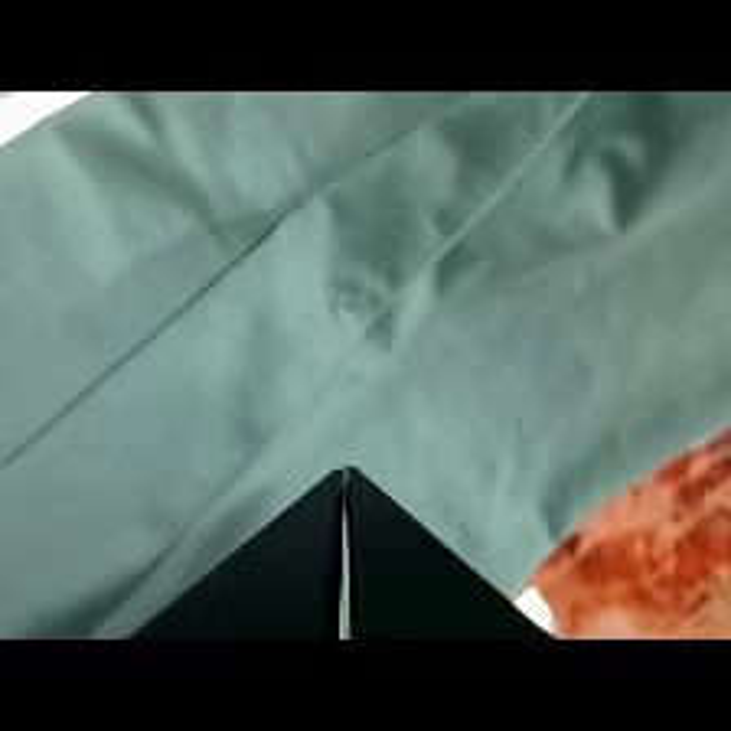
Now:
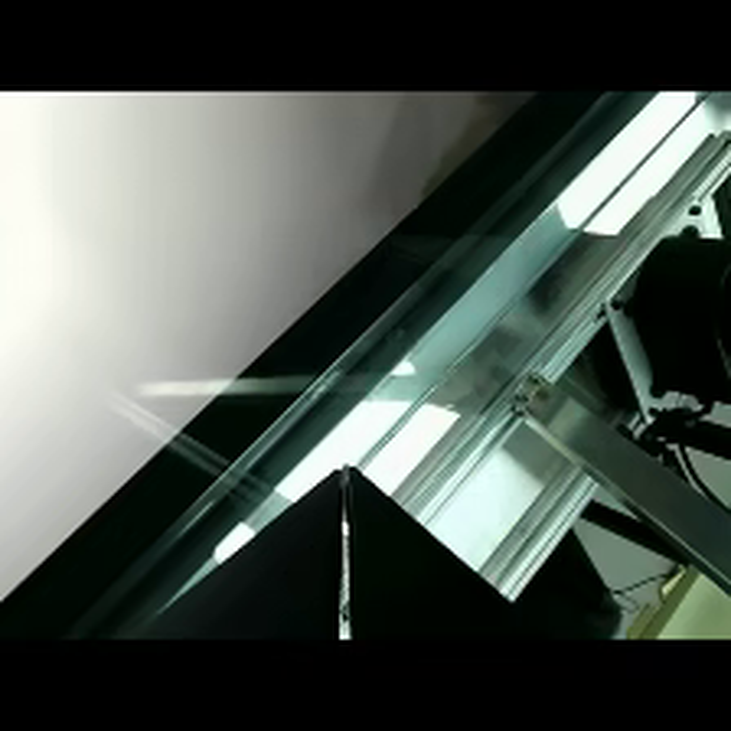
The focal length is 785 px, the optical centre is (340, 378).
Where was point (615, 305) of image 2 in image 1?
out of view
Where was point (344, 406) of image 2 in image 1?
out of view
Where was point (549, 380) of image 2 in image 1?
out of view
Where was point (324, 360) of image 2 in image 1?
out of view
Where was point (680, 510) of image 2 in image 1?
out of view
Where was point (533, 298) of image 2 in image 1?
out of view
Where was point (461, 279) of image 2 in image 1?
out of view
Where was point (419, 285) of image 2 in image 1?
out of view
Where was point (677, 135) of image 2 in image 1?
out of view
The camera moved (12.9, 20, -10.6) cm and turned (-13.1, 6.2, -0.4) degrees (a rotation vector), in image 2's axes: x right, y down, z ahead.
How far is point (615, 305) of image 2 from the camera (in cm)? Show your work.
In image 1: out of view, so can't triangulate
Estimated depth ≈ 64.1 cm
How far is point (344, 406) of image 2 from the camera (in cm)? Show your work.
In image 1: out of view, so can't triangulate
Estimated depth ≈ 52.3 cm
